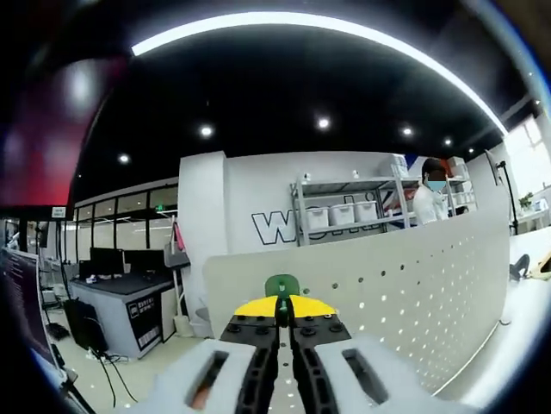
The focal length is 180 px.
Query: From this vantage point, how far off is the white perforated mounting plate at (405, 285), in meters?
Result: Approximately 0.145m.
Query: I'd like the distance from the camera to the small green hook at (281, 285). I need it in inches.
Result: I'd say 4.8in.
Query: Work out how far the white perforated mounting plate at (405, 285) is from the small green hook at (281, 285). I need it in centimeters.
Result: The distance is about 13.4cm.
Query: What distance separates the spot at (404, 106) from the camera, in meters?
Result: Close to 2.171m.
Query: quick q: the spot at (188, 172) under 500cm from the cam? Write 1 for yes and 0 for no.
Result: 1
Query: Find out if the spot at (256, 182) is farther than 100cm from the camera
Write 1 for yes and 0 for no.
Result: 1
